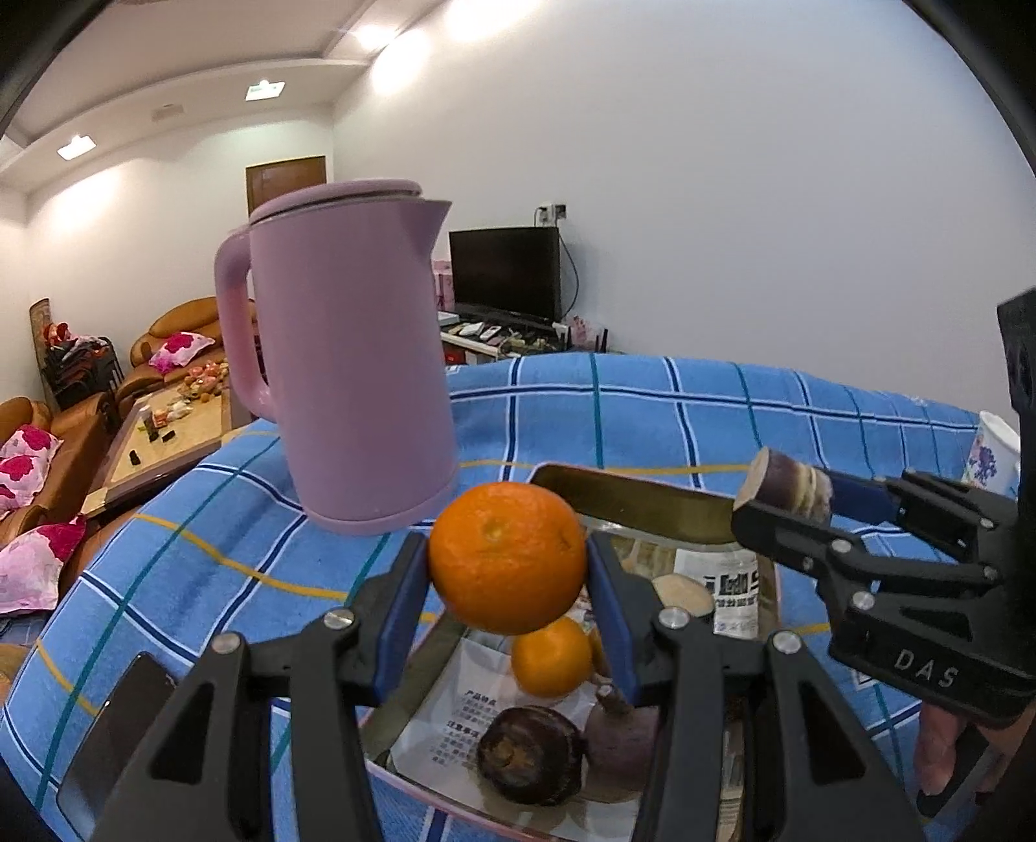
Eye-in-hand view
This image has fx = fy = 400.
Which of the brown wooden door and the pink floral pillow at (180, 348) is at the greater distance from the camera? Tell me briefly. The brown wooden door is further away.
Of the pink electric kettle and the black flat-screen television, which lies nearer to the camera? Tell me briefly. It's the pink electric kettle.
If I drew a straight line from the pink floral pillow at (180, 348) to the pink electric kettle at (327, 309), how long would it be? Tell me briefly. Close to 3.264 m.
